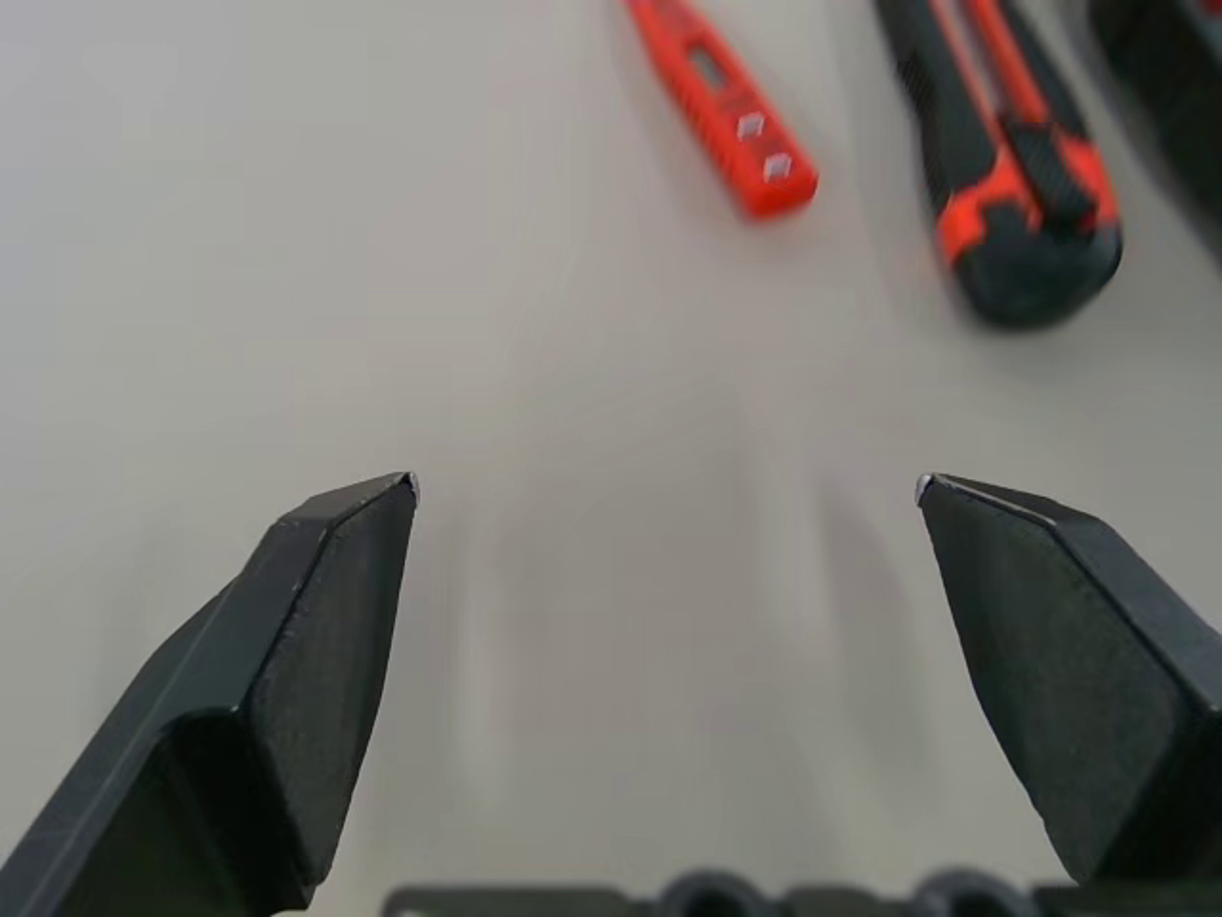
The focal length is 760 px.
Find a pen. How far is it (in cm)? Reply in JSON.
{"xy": [726, 104], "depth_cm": 17.7}
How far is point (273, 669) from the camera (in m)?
0.061
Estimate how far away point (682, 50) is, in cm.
18.6
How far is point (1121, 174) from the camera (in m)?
0.184
